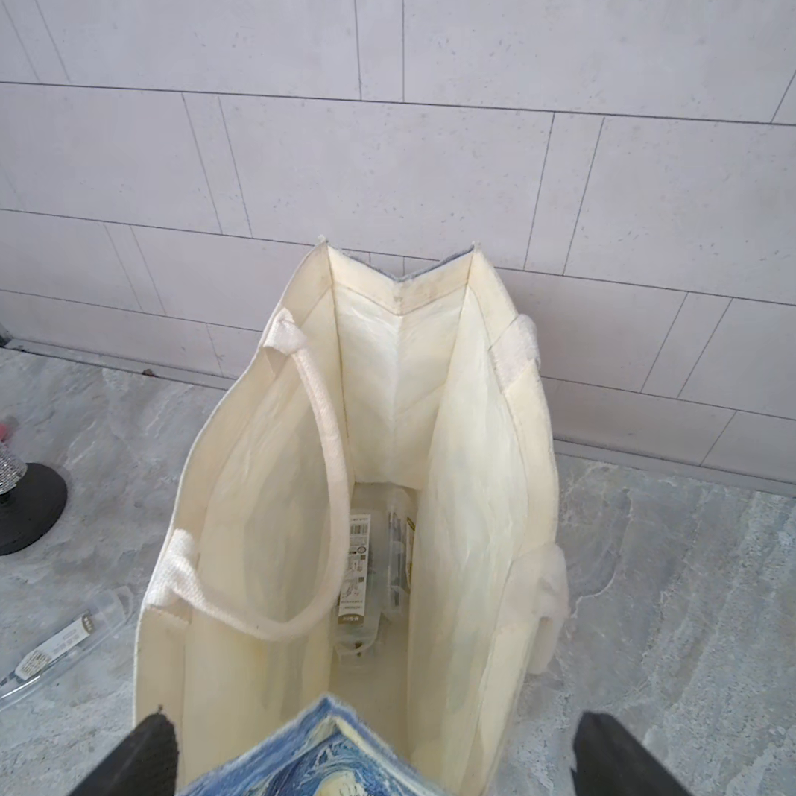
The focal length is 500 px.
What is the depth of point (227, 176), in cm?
51.1
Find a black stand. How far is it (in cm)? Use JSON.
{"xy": [3, 523], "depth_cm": 57.1}
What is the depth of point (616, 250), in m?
0.46
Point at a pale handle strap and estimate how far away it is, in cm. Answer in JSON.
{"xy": [177, 579], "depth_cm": 22.9}
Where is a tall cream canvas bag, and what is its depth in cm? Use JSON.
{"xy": [390, 387], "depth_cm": 42.7}
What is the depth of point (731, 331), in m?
0.48
